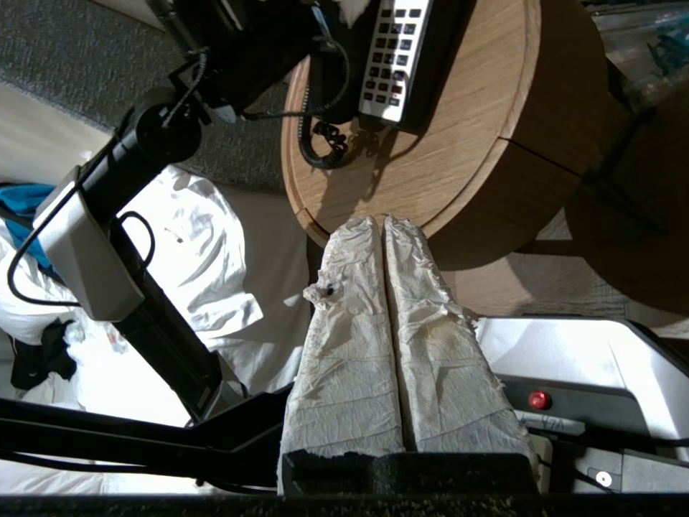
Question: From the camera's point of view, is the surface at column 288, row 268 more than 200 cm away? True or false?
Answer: False.

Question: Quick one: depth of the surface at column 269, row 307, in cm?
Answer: About 96.8 cm.

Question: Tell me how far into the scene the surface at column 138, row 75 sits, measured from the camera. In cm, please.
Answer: About 83.3 cm.

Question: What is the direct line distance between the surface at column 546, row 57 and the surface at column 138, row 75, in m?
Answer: About 0.723 m.

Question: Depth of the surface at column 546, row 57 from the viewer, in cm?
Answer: About 39.7 cm.

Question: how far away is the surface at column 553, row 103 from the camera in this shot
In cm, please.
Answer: About 42.1 cm.

